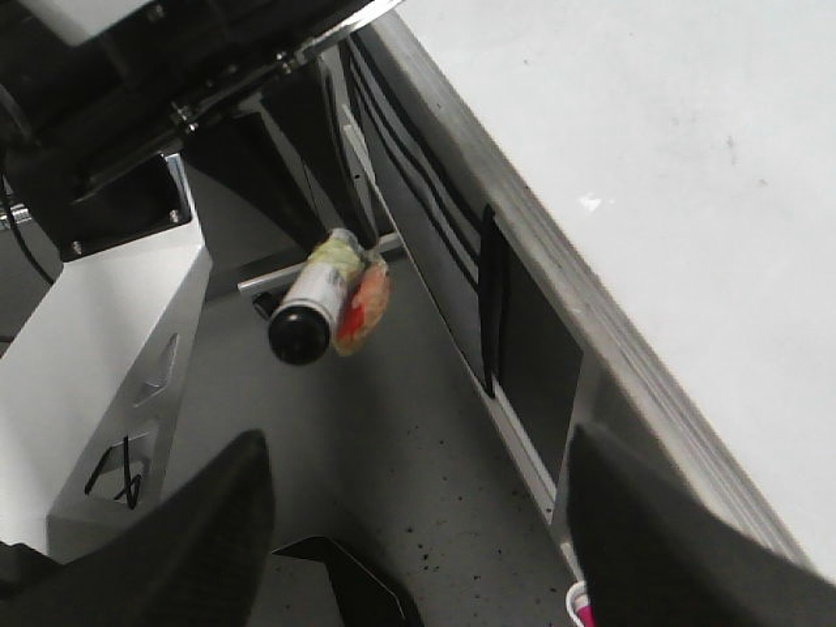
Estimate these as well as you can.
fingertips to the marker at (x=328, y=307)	2.5 in
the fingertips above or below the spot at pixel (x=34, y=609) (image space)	above
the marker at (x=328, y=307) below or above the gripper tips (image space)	above
